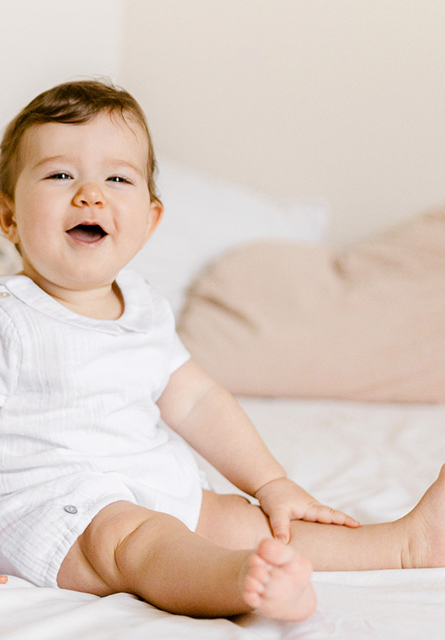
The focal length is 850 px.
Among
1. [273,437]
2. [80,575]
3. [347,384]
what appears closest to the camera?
[80,575]

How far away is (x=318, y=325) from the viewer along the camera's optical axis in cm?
162

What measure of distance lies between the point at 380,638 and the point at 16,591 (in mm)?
281

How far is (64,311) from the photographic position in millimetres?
876

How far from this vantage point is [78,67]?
2340 mm

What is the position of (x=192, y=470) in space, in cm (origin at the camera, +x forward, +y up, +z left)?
(93, -16, 3)

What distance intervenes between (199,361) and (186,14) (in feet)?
3.69

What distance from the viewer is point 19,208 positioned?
0.88 meters

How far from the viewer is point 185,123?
2.29m

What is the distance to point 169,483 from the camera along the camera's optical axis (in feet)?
2.91

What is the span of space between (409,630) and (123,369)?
1.27ft

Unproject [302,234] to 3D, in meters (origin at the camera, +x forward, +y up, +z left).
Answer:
(1.96, 0.20, -0.19)

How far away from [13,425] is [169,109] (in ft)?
5.33

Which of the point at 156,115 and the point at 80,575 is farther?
the point at 156,115

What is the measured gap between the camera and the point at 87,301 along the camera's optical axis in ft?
3.04

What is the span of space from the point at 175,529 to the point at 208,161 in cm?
167

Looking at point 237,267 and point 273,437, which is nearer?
point 273,437

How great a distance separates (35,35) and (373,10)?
87 cm

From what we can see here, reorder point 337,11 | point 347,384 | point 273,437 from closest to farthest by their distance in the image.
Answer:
point 273,437, point 347,384, point 337,11

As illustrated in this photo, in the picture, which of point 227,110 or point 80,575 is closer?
point 80,575

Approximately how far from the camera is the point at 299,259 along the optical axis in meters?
1.73

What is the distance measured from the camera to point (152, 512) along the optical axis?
2.50 feet

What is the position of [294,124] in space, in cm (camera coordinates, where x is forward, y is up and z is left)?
(215, 50, -18)
